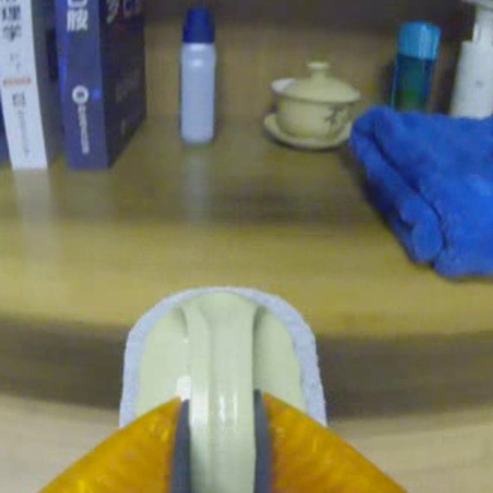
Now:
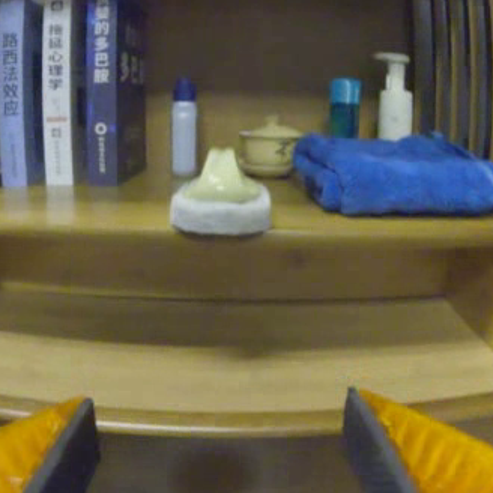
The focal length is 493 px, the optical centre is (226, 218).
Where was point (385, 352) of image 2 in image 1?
[449, 419]
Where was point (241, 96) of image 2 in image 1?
[273, 29]
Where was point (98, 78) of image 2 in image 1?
[73, 23]
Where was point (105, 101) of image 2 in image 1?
[85, 54]
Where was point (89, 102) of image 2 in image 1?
[62, 55]
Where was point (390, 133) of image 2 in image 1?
[471, 102]
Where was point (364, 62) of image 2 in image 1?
[442, 1]
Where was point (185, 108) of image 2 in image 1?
[199, 54]
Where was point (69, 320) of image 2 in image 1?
[57, 368]
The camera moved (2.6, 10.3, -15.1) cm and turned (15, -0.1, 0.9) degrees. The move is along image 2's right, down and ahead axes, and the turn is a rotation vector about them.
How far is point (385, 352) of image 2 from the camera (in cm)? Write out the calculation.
Match in image 1: (449, 419)
Lens distortion: too large to triangulate
Estimated depth ≈ 39.9 cm
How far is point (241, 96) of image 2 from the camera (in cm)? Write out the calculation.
Match in image 1: (273, 29)
Lens distortion: too large to triangulate
Estimated depth ≈ 66.8 cm
